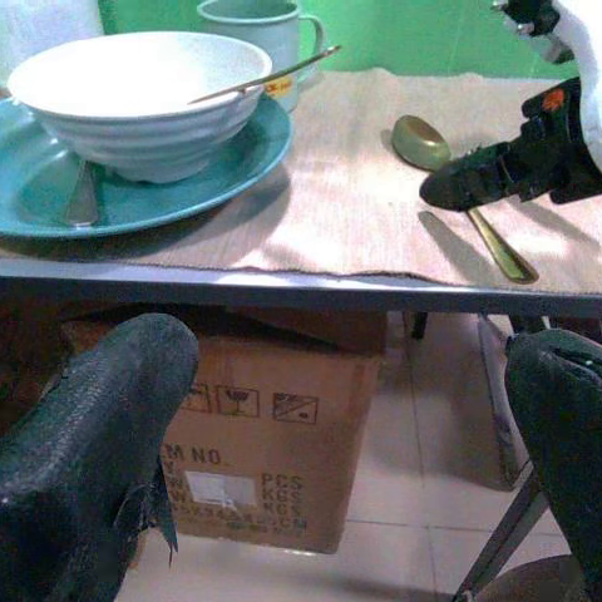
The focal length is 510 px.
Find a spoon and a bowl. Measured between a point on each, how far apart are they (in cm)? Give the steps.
Spoon: at (419, 143), depth ≈ 37.3 cm
Bowl: at (110, 94), depth ≈ 36.5 cm
Difference across the image ≈ 22.5 cm
Depth difference = 37.3 − 36.5 = 0.8 cm
Total distance = √(difference across the image² + depth difference²) = √(22.5² + 0.8²) = 22.5 cm
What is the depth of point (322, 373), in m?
0.526
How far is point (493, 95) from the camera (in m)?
0.491
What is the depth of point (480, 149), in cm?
28.6
